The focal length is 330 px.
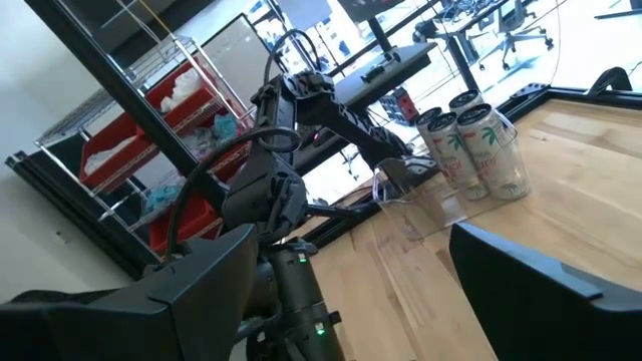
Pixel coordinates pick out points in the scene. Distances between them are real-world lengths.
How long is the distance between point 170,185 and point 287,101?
2.533 metres

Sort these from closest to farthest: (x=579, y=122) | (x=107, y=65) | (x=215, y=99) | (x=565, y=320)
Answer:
(x=565, y=320)
(x=579, y=122)
(x=107, y=65)
(x=215, y=99)

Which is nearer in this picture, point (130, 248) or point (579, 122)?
point (579, 122)

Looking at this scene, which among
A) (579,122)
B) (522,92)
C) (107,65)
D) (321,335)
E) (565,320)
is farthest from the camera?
(522,92)

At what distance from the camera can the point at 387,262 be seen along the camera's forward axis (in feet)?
1.980

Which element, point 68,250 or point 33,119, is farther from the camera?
point 33,119

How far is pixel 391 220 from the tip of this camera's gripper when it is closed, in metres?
0.571

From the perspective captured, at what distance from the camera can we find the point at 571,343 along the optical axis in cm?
6.1

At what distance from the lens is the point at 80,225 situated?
8.941 ft

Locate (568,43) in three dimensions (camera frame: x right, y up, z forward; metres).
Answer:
(2.160, 1.228, 2.890)

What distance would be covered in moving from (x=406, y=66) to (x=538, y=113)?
633mm

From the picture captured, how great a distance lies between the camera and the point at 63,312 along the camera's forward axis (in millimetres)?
37

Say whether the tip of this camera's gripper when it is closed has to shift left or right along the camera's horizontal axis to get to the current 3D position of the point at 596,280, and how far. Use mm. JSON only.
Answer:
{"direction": "right", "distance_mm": 45}

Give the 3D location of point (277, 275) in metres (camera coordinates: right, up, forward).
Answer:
(-0.042, -0.080, 0.275)

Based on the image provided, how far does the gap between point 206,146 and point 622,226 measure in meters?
2.501

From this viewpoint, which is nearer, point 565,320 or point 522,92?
point 565,320

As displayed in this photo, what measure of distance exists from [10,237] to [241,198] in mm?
3145

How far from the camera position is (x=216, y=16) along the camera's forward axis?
11.331ft

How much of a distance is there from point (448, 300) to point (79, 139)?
394.8 cm

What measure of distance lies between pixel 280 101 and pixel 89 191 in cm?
305.8

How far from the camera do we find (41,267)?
8.061 ft

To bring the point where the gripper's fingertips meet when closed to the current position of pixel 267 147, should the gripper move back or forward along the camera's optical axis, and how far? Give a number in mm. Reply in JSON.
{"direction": "forward", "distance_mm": 251}

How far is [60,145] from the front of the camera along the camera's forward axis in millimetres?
3107

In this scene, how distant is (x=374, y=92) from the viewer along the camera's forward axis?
1.250 m

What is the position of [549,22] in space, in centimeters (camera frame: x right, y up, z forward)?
(207.1, 147.5, 300.9)

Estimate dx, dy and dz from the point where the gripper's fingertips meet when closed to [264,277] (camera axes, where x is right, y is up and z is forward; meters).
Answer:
(-0.062, -0.060, 0.155)

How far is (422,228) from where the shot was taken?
24.45 inches
